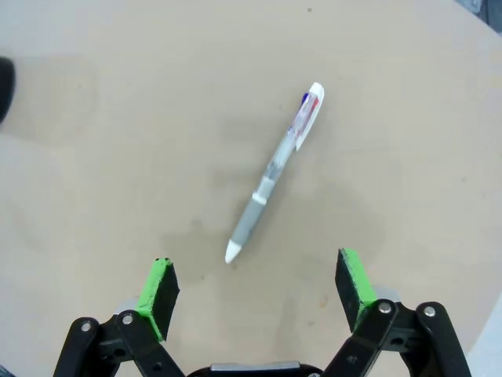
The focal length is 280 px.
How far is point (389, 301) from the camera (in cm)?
9.0
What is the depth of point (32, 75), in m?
0.193
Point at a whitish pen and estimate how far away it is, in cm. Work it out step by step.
Pixel: (275, 177)
Edge pixels: (227, 263), (321, 85)
Size in the image = √((321 − 227)² + (263 − 85)²) = 201 px
Physical size ≈ 14.9 cm
Depth = focal length × physical size / size in the image = 280 × 14.9 / 201 = 20.8 cm
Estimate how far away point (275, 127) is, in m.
0.202
